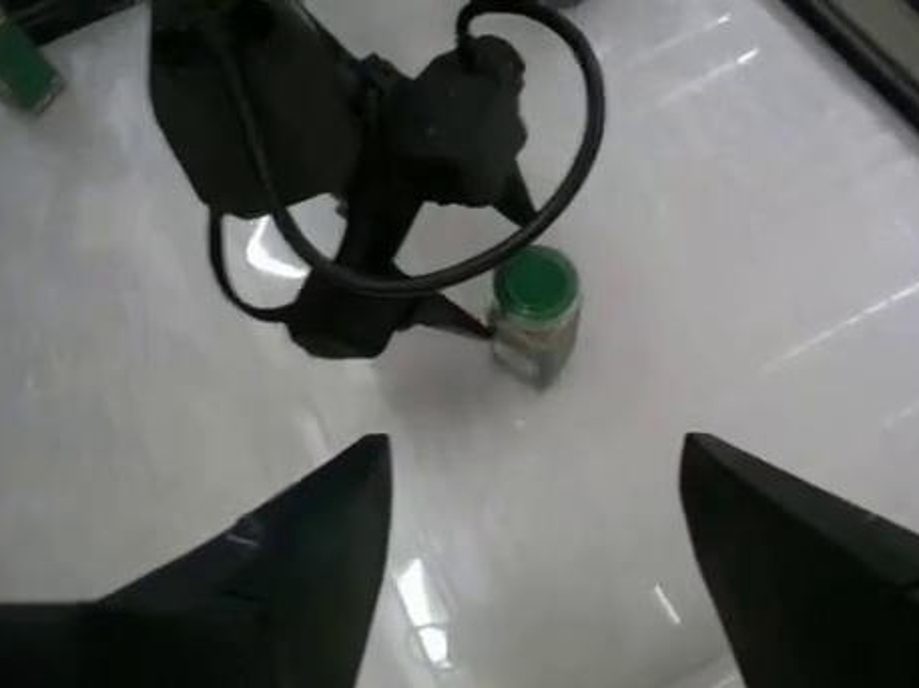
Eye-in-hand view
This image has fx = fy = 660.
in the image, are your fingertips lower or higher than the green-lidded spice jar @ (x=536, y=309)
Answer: Lower.
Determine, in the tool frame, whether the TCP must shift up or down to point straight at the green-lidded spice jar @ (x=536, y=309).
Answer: Down.
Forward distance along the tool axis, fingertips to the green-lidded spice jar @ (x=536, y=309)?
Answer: 8.8 inches.
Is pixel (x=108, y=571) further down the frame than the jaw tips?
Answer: Yes.
